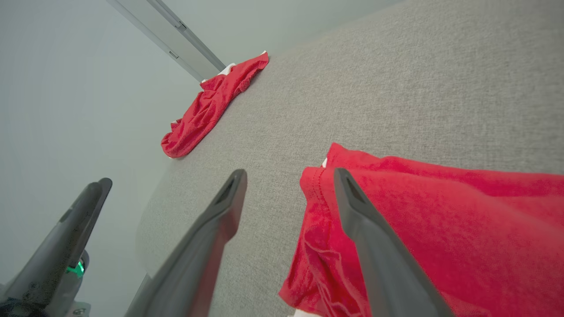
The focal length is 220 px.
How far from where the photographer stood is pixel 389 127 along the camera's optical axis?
7.27 inches

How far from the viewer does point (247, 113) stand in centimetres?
36.3

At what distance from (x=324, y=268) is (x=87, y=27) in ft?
3.326

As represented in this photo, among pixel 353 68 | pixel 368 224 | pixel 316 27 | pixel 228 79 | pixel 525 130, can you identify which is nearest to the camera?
pixel 368 224

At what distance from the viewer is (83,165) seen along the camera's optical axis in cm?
71.6

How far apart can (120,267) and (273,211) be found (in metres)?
0.929

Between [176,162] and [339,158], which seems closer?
[339,158]

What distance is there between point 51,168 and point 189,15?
72.1 centimetres

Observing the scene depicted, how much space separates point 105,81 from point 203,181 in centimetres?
70.2

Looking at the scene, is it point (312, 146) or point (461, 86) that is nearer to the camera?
point (461, 86)

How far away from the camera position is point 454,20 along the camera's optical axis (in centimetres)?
20.4

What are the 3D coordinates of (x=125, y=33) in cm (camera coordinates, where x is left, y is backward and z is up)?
(57.2, -77.1, 45.7)

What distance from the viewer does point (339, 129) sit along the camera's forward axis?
218 mm

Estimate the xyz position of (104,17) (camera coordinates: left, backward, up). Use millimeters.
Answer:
(619, -722, 490)

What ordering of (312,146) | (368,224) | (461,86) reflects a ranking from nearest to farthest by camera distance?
1. (368,224)
2. (461,86)
3. (312,146)

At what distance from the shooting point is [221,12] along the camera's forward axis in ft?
2.516

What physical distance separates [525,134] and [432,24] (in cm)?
15.7

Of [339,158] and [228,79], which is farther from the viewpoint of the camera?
[228,79]

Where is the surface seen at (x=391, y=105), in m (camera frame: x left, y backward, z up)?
(-0.098, -0.194, 0.047)

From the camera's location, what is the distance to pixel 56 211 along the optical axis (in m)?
0.675

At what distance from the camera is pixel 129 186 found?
813mm

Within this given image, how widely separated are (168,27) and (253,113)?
811 mm

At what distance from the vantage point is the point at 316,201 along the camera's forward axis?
0.513 feet
